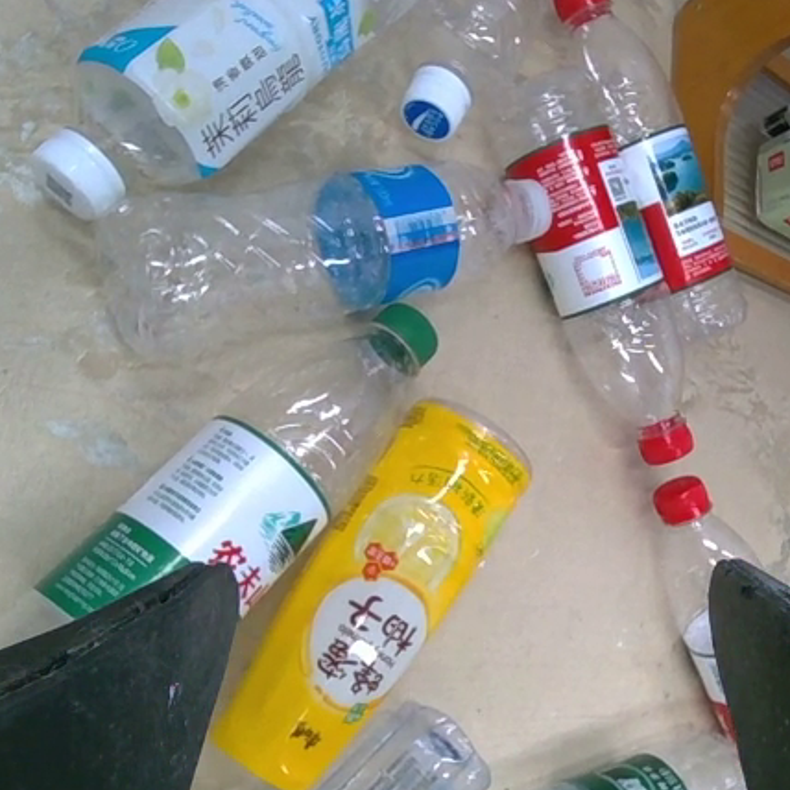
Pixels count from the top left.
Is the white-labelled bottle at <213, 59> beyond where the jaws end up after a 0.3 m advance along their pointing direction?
No.
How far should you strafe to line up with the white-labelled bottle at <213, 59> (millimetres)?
Left 106 mm.
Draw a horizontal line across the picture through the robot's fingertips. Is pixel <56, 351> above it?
Yes.
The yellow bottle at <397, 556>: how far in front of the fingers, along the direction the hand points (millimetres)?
Approx. 105 mm.
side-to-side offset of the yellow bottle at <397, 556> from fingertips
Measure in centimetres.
Left 3.9 cm.
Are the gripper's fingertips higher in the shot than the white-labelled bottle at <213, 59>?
No.
